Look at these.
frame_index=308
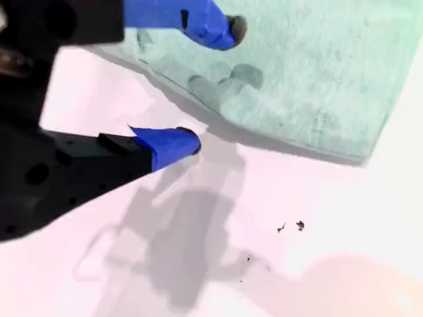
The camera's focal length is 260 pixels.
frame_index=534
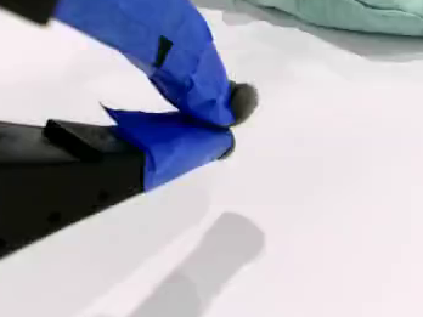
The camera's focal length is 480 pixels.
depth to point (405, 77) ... 0.10 m.
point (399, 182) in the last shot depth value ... 0.08 m.
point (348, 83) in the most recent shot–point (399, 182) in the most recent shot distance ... 0.03 m.
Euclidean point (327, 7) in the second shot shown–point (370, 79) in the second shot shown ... 0.02 m.
